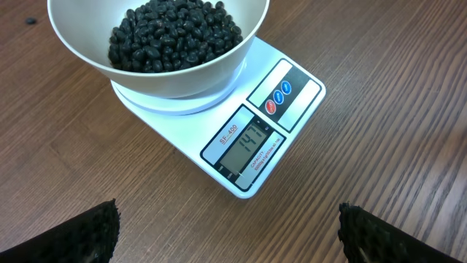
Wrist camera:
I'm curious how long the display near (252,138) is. ~5.0 centimeters
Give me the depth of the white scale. ~23.0 centimeters
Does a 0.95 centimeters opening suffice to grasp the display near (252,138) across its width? No
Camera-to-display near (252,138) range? ~22.9 centimeters
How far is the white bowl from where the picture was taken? ~20.5 centimeters
